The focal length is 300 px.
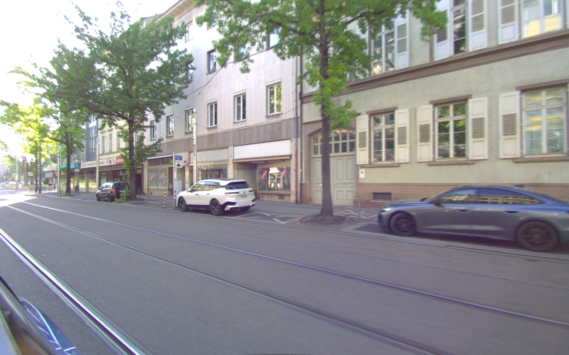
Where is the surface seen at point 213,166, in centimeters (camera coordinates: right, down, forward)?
(-509, -79, 2274)

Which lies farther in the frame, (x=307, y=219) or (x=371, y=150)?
(x=371, y=150)

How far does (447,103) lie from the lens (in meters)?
12.3

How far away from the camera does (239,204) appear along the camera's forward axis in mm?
13551

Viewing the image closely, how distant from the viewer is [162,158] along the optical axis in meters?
27.5

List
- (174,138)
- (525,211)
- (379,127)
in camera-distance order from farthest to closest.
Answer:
(174,138), (379,127), (525,211)

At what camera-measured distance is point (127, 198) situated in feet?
73.8

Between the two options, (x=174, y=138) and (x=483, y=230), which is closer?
(x=483, y=230)

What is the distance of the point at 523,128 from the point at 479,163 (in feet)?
5.77

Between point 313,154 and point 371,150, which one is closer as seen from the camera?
point 371,150

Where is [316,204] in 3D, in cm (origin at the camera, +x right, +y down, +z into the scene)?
(208, 155, 1668)

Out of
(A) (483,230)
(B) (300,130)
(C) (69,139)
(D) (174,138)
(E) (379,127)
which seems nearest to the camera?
(A) (483,230)

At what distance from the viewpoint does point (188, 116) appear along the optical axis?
84.5 feet

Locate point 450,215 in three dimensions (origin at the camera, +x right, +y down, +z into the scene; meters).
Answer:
(4.34, 0.97, 7.54)

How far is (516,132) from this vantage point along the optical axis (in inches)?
418

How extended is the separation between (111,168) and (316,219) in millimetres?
33199

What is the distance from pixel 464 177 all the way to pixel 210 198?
1082 centimetres

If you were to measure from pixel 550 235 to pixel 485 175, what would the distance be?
541 centimetres

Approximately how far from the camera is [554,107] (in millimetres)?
10454

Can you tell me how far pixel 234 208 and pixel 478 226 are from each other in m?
9.29

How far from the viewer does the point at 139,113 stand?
2145cm

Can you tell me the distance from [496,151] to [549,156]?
1487mm

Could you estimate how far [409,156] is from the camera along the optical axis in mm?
13058
